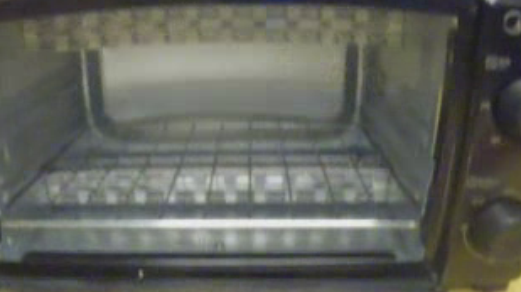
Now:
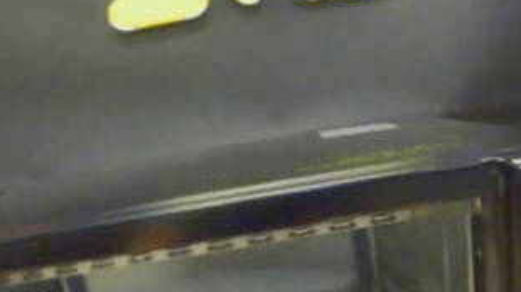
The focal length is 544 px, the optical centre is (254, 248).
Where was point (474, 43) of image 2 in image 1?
out of view
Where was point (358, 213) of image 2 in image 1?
[358, 6]
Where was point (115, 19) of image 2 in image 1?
out of view
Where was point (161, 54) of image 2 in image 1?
out of view
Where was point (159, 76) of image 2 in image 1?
out of view
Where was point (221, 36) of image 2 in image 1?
out of view
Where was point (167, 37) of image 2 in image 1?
out of view
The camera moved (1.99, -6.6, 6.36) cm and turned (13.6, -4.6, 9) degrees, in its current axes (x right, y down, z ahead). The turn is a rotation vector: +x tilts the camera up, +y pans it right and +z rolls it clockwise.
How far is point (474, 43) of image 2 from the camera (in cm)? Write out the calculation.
Same point in image 1: out of view, so can't triangulate
Depth by eye ≈ 54.9 cm
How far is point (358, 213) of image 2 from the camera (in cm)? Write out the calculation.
Same point in image 1: (358, 6)
Lens distortion: too large to triangulate
Depth by eye ≈ 17.8 cm
